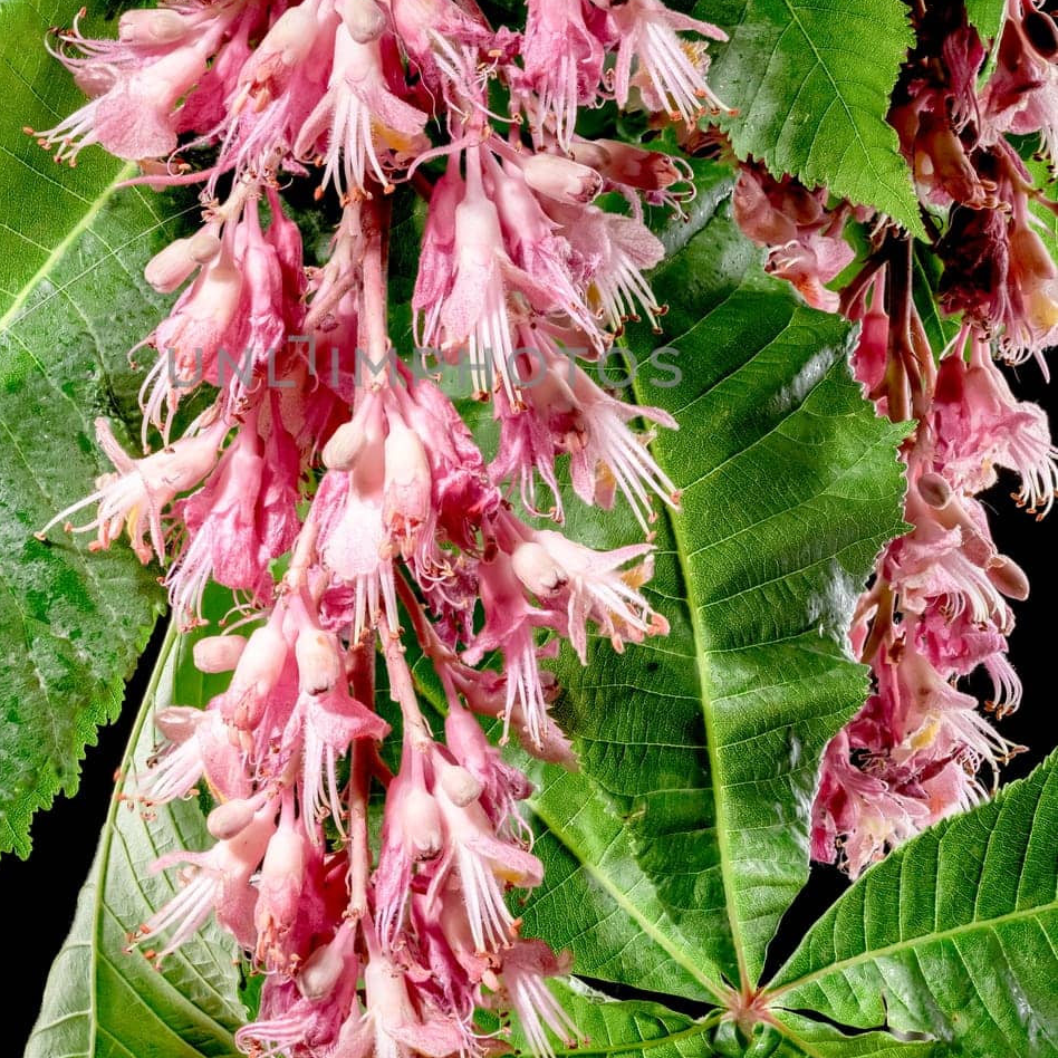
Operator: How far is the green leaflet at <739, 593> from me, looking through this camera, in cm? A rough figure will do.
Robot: About 30 centimetres.
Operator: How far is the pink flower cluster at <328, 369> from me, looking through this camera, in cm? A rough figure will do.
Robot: About 26 centimetres.
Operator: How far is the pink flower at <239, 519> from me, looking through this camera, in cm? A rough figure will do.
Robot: About 26 centimetres.
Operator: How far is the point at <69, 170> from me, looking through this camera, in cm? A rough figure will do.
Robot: About 29 centimetres.
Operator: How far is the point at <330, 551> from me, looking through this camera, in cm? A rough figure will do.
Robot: About 25 centimetres.
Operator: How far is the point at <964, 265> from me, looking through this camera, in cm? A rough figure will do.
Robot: About 34 centimetres.
